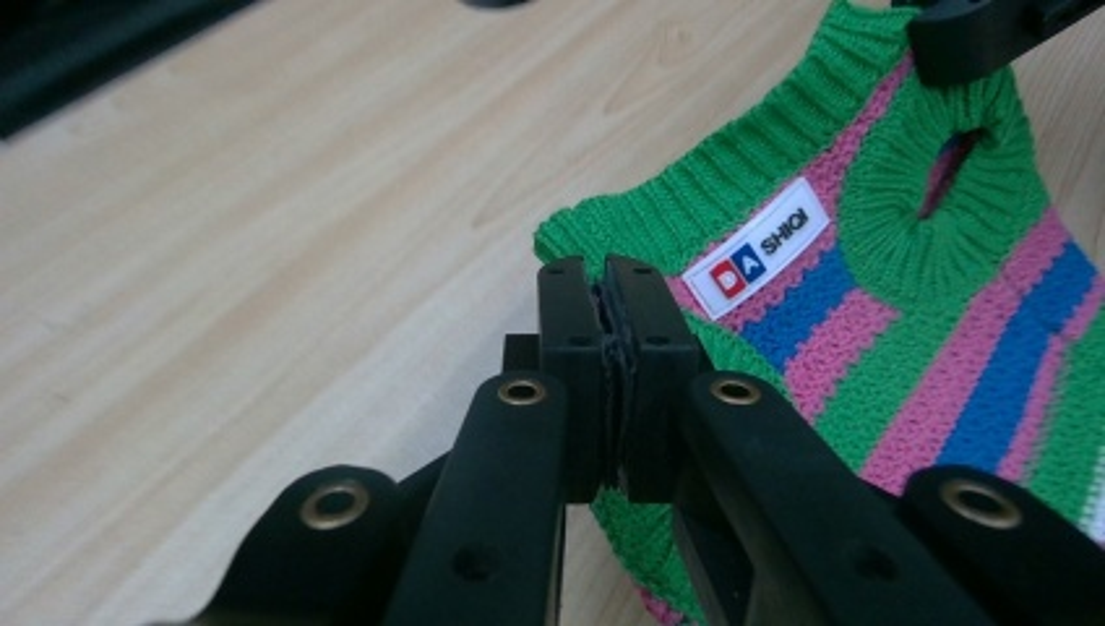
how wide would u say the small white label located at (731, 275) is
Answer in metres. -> I'd say 0.014 m.
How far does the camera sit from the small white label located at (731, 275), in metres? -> Looks like 0.137 m.
